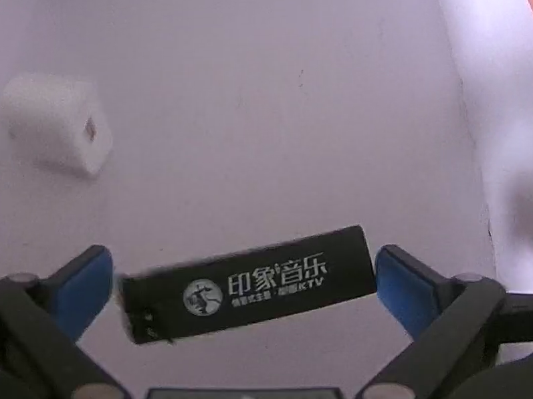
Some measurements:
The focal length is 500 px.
Length of the black lighter at column 247, row 285?
6.5cm.
For this image, determine the depth of the box at column 504, row 45.
18.5cm.
